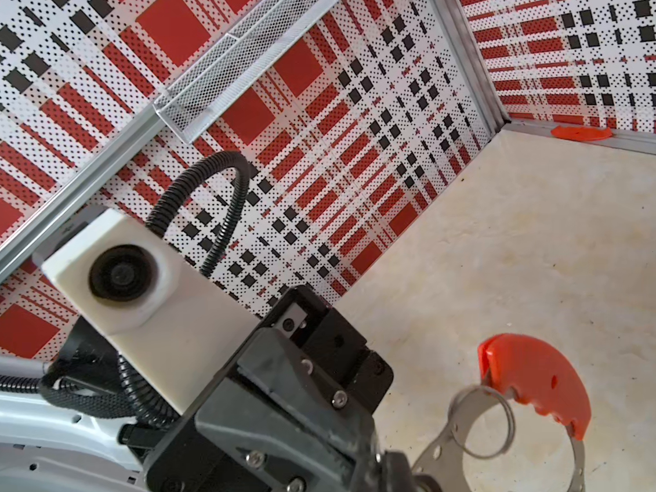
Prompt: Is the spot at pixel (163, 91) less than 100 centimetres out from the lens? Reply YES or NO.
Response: YES

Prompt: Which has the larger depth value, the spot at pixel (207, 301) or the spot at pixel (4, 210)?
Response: The spot at pixel (4, 210)

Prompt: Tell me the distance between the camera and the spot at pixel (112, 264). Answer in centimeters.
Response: 14.8 centimetres

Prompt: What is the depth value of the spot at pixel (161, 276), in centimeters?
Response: 15.7 centimetres

